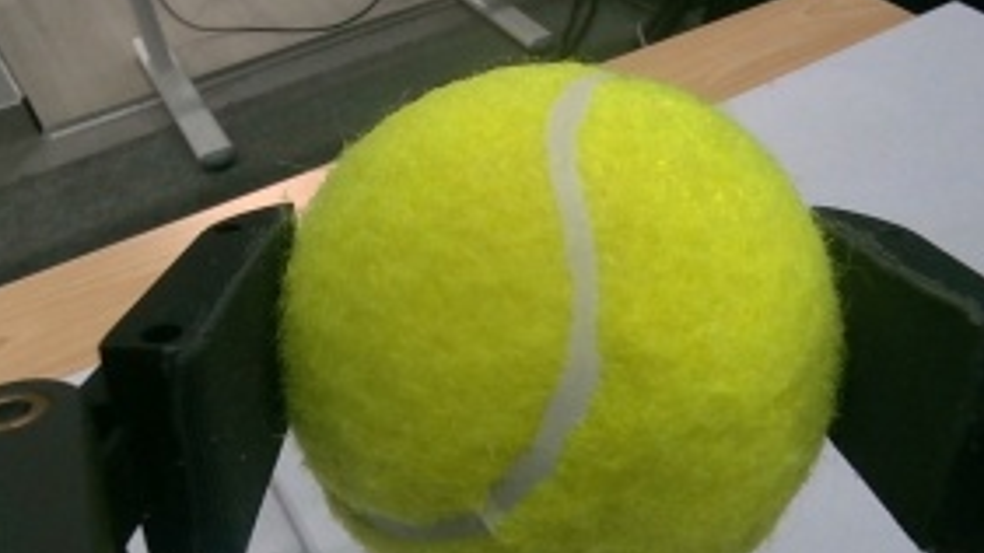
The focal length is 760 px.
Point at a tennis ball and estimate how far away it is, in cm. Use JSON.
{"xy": [558, 337], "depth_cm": 7.8}
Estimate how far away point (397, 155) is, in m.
0.088
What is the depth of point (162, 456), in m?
0.078
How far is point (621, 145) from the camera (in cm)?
8.4
